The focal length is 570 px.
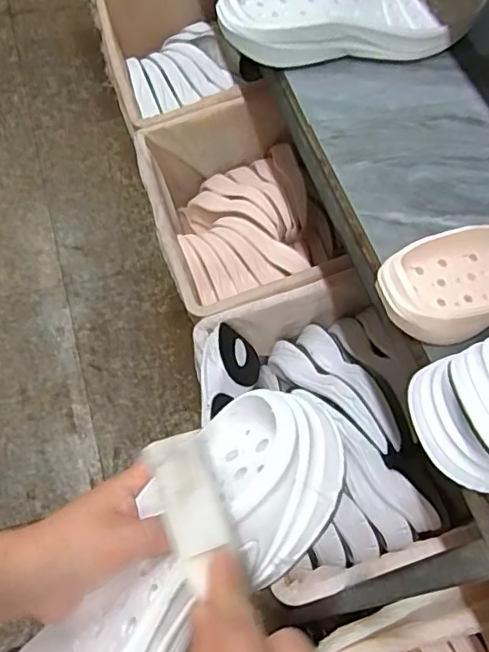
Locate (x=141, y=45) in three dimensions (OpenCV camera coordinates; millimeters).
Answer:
(-254, -686, 1421)

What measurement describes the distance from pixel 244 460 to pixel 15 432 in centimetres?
114.6

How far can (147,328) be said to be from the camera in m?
1.540

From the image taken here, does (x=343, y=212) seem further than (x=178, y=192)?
No

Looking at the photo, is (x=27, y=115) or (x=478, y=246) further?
(x=27, y=115)

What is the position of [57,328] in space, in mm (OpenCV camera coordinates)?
(-498, 6, 1494)

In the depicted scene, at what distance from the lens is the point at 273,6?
2.025 feet

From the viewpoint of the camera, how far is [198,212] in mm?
1262

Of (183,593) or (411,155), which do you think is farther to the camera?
(411,155)

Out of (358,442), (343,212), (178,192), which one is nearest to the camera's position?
(343,212)

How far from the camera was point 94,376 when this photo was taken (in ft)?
4.940

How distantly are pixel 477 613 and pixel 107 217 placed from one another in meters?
1.382

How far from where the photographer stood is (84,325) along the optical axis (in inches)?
59.26

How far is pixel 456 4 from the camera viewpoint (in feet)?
2.109

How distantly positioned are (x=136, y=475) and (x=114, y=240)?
1.395m

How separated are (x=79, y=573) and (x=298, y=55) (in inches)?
20.90

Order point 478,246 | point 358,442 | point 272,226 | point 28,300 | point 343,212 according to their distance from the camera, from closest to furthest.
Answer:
point 478,246 → point 343,212 → point 358,442 → point 272,226 → point 28,300

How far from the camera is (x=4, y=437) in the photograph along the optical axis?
51.94 inches

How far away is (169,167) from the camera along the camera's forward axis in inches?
49.43

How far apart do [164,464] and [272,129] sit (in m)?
1.061

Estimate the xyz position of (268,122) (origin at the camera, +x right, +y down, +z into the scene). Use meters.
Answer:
(0.048, -0.415, 1.192)

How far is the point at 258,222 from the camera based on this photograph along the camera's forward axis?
46.13 inches

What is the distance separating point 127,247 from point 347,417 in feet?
3.212
